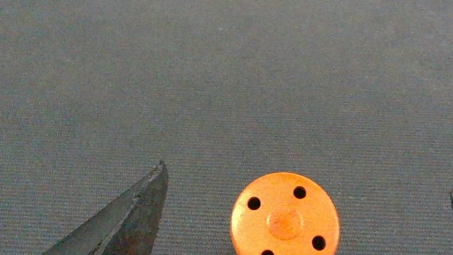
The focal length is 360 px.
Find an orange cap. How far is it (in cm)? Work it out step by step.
Position in the image: (285, 221)
Opposite edges: (236, 251), (338, 222)
Apparent size = √((338 − 236)² + (251 − 222)²) = 106 px
Physical size ≈ 4.4 cm
Distance from the camera = focal length × physical size ÷ apparent size = 360 × 4.4 ÷ 106 = 14.9 cm
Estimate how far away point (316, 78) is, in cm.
31.2
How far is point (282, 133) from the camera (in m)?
0.272
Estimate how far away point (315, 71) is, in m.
0.317
